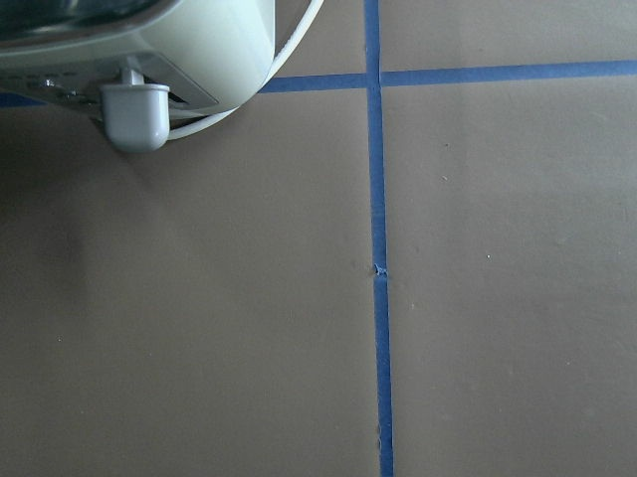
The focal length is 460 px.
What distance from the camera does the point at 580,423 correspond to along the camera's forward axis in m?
0.34

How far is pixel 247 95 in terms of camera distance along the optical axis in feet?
0.96

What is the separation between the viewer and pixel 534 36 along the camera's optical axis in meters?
0.32

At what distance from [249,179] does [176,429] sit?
19.5 cm

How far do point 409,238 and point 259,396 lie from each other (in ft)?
0.53

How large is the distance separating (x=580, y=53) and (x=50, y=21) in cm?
32.1

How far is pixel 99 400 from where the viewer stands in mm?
346

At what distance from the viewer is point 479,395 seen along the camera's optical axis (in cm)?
33.9

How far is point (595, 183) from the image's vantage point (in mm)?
324

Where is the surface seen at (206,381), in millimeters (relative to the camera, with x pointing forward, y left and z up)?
(343, 83, -104)

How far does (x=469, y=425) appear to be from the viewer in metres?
0.34

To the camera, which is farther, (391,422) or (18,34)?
(391,422)

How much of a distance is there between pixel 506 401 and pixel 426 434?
0.06 meters

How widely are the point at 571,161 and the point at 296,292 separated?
215mm

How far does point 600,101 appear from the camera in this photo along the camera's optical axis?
1.047ft

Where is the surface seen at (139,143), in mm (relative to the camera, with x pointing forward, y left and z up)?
(191, 74, 40)

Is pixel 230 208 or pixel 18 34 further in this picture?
pixel 230 208

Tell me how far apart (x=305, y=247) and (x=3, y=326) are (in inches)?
9.15

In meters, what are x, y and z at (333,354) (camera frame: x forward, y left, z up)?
(0.339, -0.011, -0.083)

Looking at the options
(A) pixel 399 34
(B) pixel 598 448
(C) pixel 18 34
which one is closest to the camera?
(C) pixel 18 34

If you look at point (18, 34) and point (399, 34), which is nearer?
point (18, 34)

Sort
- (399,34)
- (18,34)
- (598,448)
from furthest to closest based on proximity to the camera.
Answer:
(598,448) → (399,34) → (18,34)

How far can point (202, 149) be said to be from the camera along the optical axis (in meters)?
0.33
